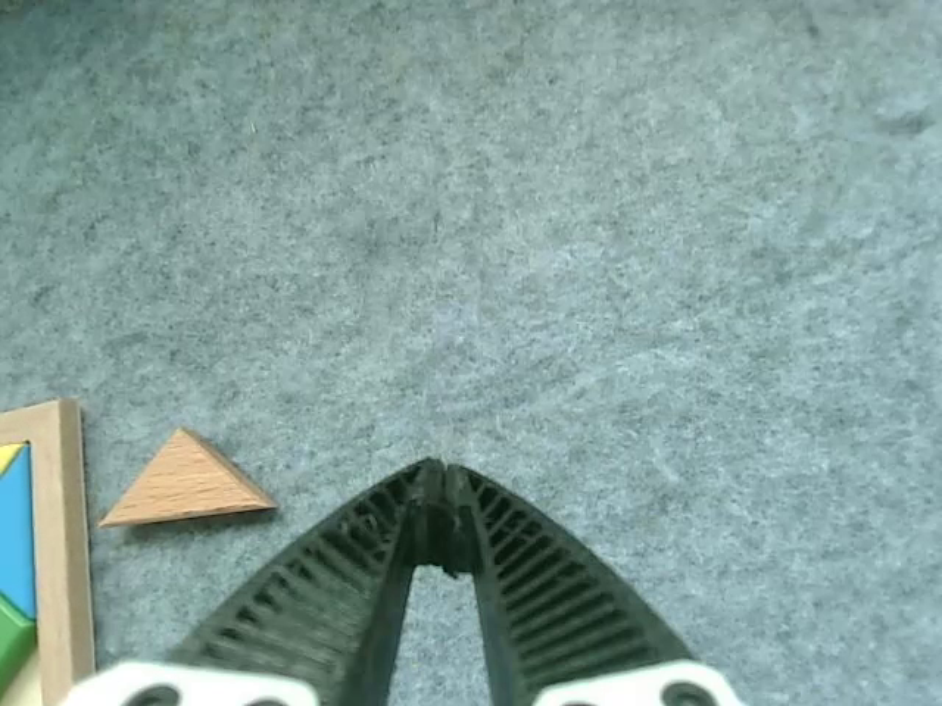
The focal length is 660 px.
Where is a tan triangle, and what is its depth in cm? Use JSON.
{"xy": [187, 481], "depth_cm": 17.9}
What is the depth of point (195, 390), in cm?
19.6
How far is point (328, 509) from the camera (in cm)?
18.3
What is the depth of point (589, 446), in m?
0.177
